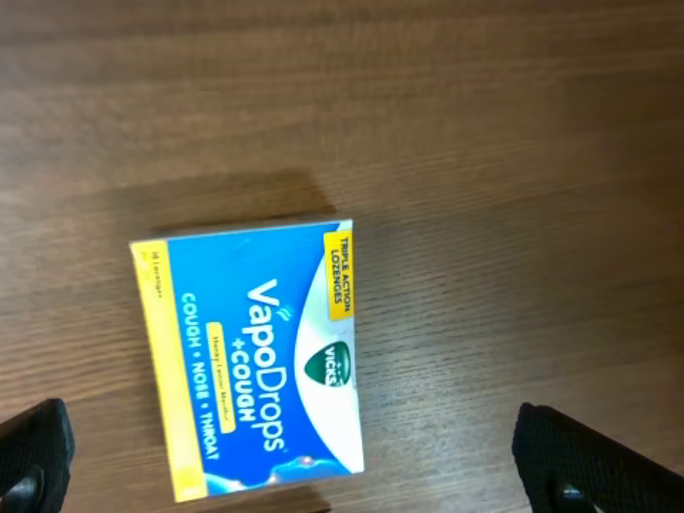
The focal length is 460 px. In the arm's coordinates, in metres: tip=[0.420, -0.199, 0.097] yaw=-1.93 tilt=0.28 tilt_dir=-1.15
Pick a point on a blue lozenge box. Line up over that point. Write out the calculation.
Blue lozenge box: pixel (247, 289)
Spot straight below the gripper: (261, 296)
Error right in the image ~ -0.006 m
Error up in the image ~ 0.003 m
Image right, in the arm's axes = (cos(yaw), sin(yaw)) = (cos(-1.93), sin(-1.93)) = (-0.352, -0.936)
Image up, in the arm's axes = (-sin(yaw), cos(yaw)) = (0.936, -0.352)
Move = error right * image right + error up * image up = -0.006 * (-0.352, -0.936) + 0.003 * (0.936, -0.352) = (0.005, 0.005) m
New position = tip + move = (0.420, -0.199) + (0.005, 0.005) = (0.425, -0.194) m
Length of the move = sqrt(0.005**2 + 0.005**2) = 0.007 m
Lined up already (within 0.02 m)? 0.007 < 0.02, so yes
